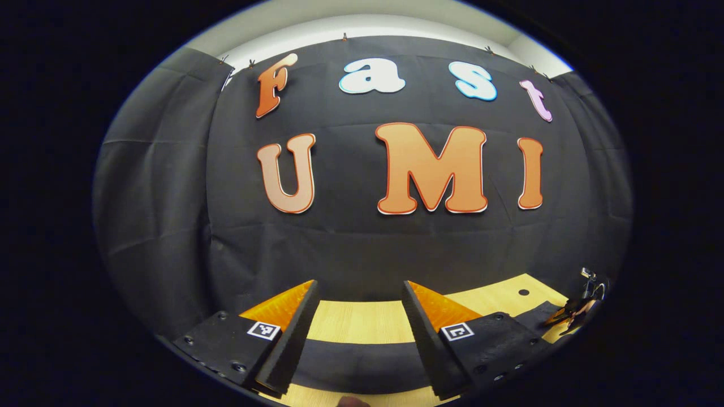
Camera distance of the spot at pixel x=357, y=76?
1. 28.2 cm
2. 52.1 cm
2
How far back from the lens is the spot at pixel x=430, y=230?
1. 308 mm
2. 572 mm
2
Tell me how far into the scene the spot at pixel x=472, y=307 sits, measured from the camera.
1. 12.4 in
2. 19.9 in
2
